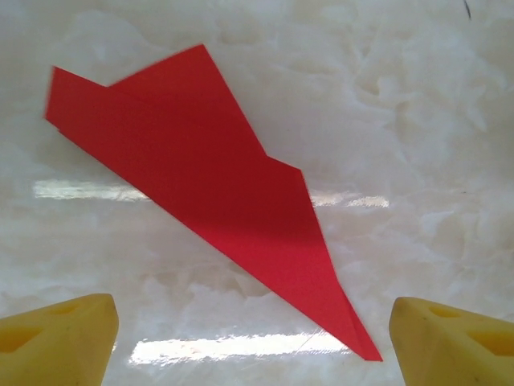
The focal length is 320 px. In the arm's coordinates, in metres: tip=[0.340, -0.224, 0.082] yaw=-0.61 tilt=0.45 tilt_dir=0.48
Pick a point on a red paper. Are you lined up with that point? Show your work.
Red paper: pixel (169, 128)
Going straight down, the gripper lands at: (224, 256)
Offset right in the image ≈ -0.027 m
Offset up in the image ≈ 0.063 m
Image right, in the arm's axes = (cos(yaw), sin(yaw)) = (cos(-0.61), sin(-0.61)) = (0.820, -0.573)
Image up, in the arm's axes = (-sin(yaw), cos(yaw)) = (0.573, 0.820)
Move = offset right · image right + offset up · image up = -0.027 · (0.820, -0.573) + 0.063 · (0.573, 0.820) = (0.014, 0.067) m
Target = tip + move = (0.340, -0.224) + (0.014, 0.067) = (0.354, -0.157) m
Length of the move = √(0.014² + 0.067²) = 0.068 m
Lined up (within 0.02 m)? 0.068 ≥ 0.02, so no
